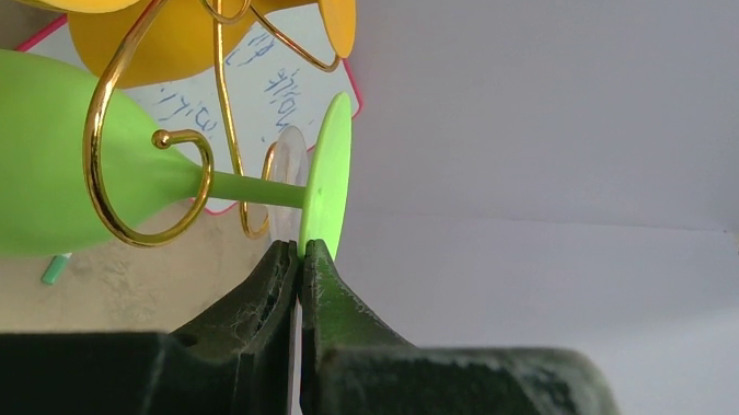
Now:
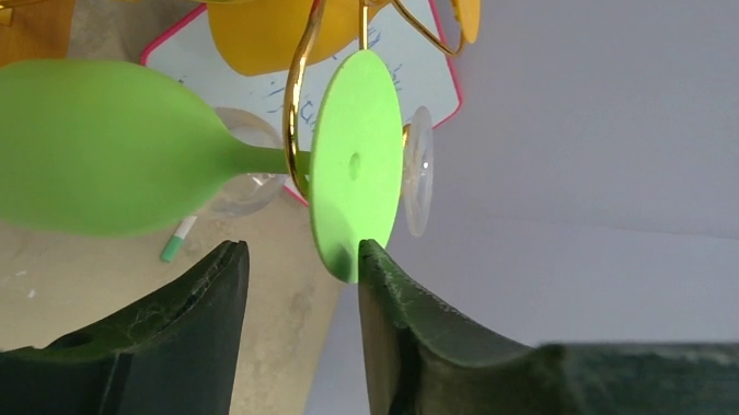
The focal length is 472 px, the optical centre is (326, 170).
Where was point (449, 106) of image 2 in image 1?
[351, 111]
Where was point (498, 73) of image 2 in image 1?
[394, 78]
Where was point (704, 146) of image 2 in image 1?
[575, 143]
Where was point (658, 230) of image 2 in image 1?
[543, 220]
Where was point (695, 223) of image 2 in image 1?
[573, 213]
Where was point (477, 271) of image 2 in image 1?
[385, 267]
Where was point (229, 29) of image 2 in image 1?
[93, 38]
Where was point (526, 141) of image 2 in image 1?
[423, 142]
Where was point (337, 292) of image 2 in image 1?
hidden
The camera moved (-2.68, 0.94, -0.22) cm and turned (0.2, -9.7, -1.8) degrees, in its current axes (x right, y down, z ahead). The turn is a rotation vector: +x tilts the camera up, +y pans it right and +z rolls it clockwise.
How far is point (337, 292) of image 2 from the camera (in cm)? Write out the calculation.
In image 1: hidden, so can't triangulate
Depth ~ 98.4 cm
